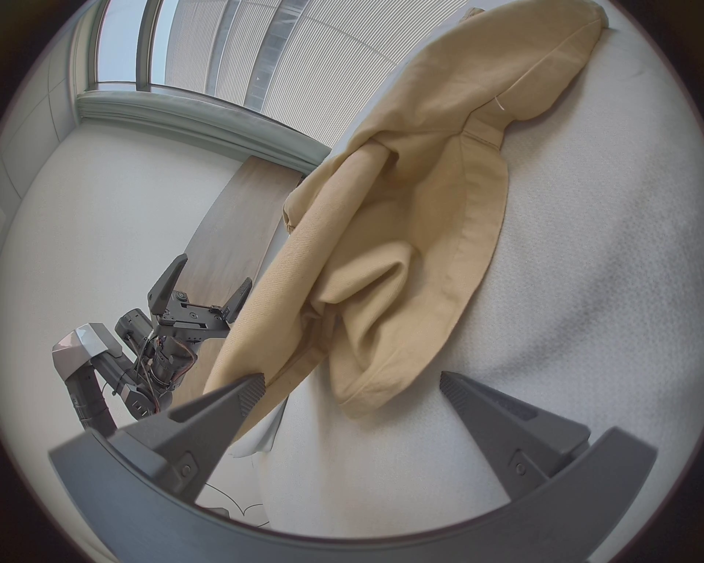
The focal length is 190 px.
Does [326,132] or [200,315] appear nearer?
[200,315]

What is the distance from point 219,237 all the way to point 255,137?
66.5 centimetres

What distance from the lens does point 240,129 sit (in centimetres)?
84.1

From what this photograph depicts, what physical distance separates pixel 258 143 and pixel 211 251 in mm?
738

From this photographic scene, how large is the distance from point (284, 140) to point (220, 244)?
72.7 centimetres

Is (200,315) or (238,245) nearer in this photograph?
(200,315)

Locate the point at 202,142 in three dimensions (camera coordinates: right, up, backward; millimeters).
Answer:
(-1019, 953, -891)

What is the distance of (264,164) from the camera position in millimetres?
1087

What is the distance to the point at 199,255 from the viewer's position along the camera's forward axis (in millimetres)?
782

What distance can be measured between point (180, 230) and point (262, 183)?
1.842 ft

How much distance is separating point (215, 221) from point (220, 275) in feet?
1.045

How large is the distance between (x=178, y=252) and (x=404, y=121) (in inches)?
43.87

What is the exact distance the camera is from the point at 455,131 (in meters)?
0.078

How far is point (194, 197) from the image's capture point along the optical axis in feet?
2.814

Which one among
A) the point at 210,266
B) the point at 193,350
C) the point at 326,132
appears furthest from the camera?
the point at 326,132

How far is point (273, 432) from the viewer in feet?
0.789

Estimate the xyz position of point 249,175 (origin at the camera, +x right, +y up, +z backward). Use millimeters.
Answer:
(-653, 683, -1025)

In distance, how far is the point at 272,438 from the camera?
23.9 centimetres

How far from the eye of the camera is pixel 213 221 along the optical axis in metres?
0.859

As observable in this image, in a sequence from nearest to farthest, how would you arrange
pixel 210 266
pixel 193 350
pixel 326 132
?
pixel 193 350 < pixel 210 266 < pixel 326 132

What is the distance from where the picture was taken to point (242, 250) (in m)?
0.888

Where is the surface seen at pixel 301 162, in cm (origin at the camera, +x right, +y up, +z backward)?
(-32.6, 77.6, -108.2)
